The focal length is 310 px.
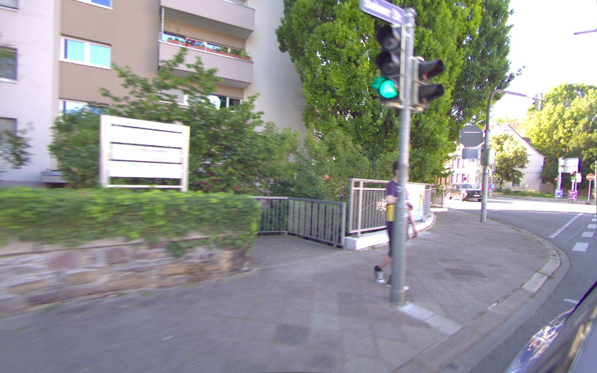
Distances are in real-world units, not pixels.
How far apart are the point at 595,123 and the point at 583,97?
11073mm

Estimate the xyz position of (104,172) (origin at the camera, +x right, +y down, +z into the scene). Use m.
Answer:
(-2.48, -0.13, 4.02)

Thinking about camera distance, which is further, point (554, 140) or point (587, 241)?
point (554, 140)

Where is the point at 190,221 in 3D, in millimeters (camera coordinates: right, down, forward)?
(-1276, 451, 3773)

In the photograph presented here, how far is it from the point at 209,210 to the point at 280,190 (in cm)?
453

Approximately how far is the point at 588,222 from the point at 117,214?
16.5m

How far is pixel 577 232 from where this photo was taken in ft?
32.3

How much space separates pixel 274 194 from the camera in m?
7.39

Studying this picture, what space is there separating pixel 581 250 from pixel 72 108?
39.3ft

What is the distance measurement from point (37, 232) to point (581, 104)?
77.2m

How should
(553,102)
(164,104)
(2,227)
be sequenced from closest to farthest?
(2,227) → (164,104) → (553,102)

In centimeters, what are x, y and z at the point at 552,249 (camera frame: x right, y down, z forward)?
(588, 145, 703)

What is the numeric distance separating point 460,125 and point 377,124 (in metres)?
5.62

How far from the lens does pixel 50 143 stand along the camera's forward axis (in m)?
7.03

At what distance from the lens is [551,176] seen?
2012 inches

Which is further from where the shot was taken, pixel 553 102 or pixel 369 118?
pixel 553 102

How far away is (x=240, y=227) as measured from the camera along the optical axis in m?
7.74

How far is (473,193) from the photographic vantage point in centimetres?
2695

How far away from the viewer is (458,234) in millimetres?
8091

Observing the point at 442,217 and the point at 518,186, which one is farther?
the point at 518,186

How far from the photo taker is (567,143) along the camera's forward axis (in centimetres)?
5366

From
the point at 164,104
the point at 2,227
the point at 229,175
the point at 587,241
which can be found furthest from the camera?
the point at 587,241

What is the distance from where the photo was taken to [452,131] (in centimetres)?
1469
